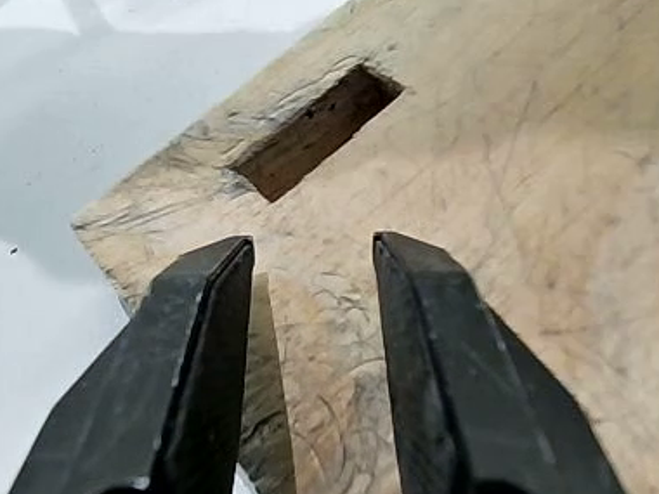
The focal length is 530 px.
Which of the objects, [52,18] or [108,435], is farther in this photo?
[52,18]

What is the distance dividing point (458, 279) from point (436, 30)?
8.5 cm

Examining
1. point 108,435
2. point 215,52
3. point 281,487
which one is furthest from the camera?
point 215,52

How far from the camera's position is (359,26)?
0.456ft

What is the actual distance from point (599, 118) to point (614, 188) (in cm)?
1.8

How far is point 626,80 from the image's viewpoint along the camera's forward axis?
0.119 meters

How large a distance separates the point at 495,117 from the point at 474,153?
1.1 centimetres

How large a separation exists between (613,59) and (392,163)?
0.057 metres

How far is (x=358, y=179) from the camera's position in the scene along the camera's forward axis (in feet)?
0.392

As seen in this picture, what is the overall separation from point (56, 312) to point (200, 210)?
0.176ft

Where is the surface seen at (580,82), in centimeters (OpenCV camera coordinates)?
(5.8, -3.8, 12.1)

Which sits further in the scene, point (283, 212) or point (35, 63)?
point (35, 63)

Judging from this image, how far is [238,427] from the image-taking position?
8.4 centimetres

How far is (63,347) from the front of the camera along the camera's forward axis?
136 mm

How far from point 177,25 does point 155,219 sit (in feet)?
0.313

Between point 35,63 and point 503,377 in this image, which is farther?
point 35,63

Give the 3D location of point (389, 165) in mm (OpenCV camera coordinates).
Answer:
(14, -19, 120)

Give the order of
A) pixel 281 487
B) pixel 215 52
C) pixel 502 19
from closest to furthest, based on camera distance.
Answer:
pixel 281 487 → pixel 502 19 → pixel 215 52

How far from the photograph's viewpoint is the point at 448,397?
0.061 m

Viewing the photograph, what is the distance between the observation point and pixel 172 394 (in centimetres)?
6.2

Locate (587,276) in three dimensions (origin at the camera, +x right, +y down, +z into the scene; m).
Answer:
(0.049, 0.005, 0.101)

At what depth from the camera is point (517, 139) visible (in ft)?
0.383

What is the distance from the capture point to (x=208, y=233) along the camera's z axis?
0.387ft
